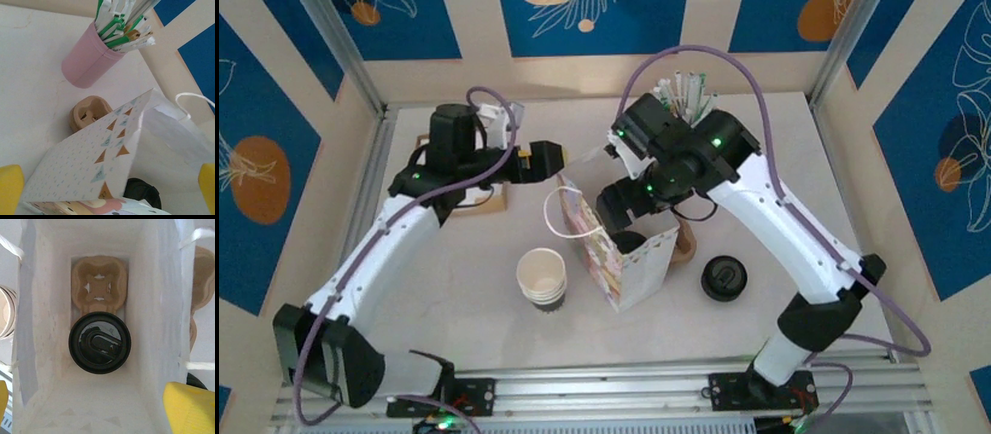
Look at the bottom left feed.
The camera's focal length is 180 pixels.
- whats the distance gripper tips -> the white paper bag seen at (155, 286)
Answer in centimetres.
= 12.3
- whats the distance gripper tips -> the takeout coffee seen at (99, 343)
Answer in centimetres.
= 14.7
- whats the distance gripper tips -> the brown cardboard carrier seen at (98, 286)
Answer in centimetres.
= 30.6
